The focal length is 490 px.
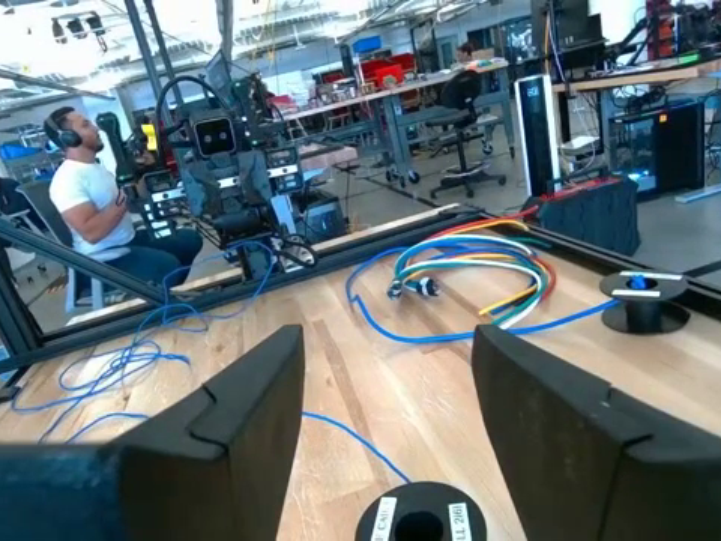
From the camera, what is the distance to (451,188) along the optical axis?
3.679 m

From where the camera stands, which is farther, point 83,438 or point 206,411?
point 83,438

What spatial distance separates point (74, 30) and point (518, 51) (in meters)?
3.403

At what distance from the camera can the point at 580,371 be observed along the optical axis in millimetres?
81

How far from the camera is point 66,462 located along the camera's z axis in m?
0.034

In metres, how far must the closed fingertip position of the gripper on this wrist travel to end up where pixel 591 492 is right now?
0.052

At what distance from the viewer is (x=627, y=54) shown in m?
3.100

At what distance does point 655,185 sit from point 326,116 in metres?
2.413

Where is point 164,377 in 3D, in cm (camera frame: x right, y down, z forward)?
(-20.3, 11.1, 49.3)

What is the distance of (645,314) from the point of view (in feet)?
1.309

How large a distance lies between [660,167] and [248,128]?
2987mm

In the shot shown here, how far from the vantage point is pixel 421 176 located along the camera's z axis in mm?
3959

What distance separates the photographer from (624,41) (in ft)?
9.992

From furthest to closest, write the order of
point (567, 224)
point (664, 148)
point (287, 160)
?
point (664, 148)
point (567, 224)
point (287, 160)

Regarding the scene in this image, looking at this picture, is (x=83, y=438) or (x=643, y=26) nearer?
(x=83, y=438)

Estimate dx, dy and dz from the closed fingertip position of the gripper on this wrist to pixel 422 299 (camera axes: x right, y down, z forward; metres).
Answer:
(0.060, 0.014, 0.416)

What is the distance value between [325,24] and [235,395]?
4348 mm

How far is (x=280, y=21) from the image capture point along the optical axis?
12.491ft

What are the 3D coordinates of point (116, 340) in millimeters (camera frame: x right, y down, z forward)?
(-317, 91, 617)

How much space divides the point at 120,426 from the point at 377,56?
399.0cm

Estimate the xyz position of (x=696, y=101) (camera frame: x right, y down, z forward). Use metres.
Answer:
(1.845, -0.930, 2.681)

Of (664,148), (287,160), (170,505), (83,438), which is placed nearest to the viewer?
(170,505)

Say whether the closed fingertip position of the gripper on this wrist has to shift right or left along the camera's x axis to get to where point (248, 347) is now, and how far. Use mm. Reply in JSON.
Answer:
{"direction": "left", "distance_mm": 127}

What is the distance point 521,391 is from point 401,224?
26.74 inches

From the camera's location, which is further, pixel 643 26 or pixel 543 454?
pixel 643 26

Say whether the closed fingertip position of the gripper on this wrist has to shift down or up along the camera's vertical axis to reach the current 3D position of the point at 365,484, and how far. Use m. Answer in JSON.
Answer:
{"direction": "down", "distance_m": 0.115}

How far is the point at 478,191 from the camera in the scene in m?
3.553
